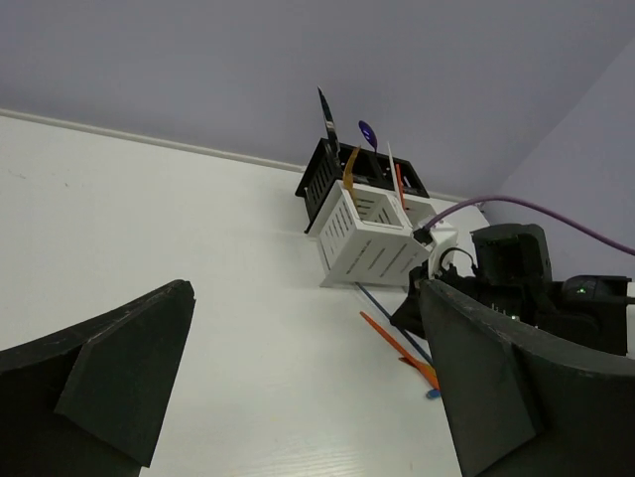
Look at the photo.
Question: What's the camera depth reading for the surface at (x=572, y=364) (centimetres)? A rough figure will do.
Answer: 6 centimetres.

Question: Is the surface at (x=44, y=250) at a shallower depth than the surface at (x=556, y=198)?
Answer: Yes.

Question: When you look at this picture and think about how far things are from the camera, which would you say is nearer, the surface at (x=57, y=88) or the surface at (x=179, y=324)?
Answer: The surface at (x=179, y=324).

Question: How much distance separates the camera from the surface at (x=124, y=396) (centimetres)? A rough figure will do.
Answer: 10 centimetres.

Question: What's the z-distance of the surface at (x=556, y=17) from the camera (centimetres)? A rough figure will do.
Answer: 73 centimetres.

Question: How much distance lies between the surface at (x=57, y=88) and the surface at (x=572, y=364), point to point (centimetres)? A rough figure will do.
Answer: 77 centimetres.

